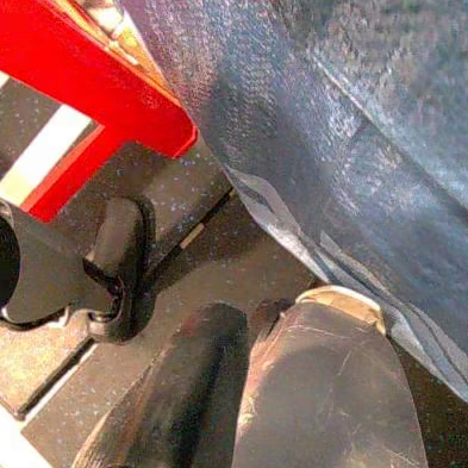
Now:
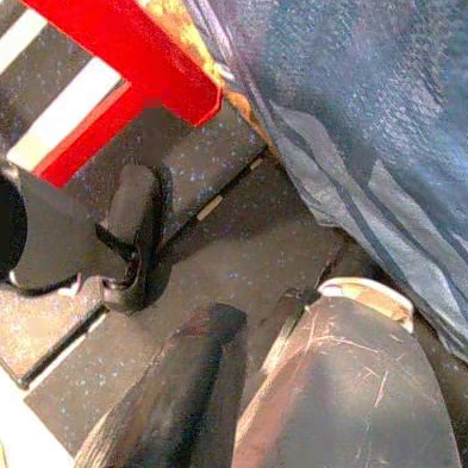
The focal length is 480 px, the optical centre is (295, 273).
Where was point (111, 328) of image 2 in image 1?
[101, 358]
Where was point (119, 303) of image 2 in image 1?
[106, 334]
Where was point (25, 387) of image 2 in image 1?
[21, 419]
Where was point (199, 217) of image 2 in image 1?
[182, 245]
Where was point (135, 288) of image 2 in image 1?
[120, 319]
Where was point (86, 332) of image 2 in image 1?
[77, 364]
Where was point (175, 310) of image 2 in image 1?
[163, 338]
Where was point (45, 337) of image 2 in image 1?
[38, 370]
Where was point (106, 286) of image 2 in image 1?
[92, 319]
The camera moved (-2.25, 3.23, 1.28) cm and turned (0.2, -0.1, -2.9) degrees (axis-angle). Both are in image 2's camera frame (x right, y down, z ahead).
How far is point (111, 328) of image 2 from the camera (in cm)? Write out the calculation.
Same point in image 1: (101, 358)
Lens distortion: small
Corrected for the turn = (101, 358) rotated by (-0.2, 0.1, 2.9) degrees = (98, 350)
Disparity in y = 350 − 328 = 22 px
Pixels from centre = 350 − 273 = 77 px
Depth = (focal length × move down − pixels from centre × move ahead) / disparity = (480 × 3.23 − 77 × 1.28) / 22 = (1550.4 − 98.56) / 22 = 1451.84 / 22 = 66.0 cm
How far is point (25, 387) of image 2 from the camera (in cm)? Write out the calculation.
Same point in image 1: (21, 419)
Lens distortion: small
Corrected for the turn = (21, 419) rotated by (-0.2, 0.1, 2.9) degrees = (15, 407)
Disparity in y = 407 − 387 = 20 px
Pixels from centre = 407 − 273 = 134 px
Depth = (focal length × move down − pixels from centre × move ahead) / disparity = (480 × 3.23 − 134 × 1.28) / 20 = (1550.4 − 171.52) / 20 = 1378.88 / 20 = 68.9 cm
